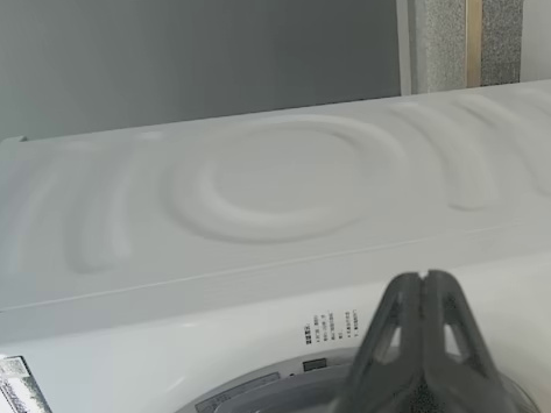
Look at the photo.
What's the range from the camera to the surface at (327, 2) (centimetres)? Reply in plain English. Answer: The z-distance from the camera to the surface at (327, 2) is 122.9 cm.
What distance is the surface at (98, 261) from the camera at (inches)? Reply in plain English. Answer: The distance between the lens and the surface at (98, 261) is 20.8 in.
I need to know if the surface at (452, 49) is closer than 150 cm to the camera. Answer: yes
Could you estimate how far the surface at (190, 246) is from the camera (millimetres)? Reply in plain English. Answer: The z-distance from the camera to the surface at (190, 246) is 530 mm.
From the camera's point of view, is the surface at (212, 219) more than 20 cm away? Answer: yes
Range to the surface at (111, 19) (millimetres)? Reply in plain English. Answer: The range from the camera to the surface at (111, 19) is 1214 mm.
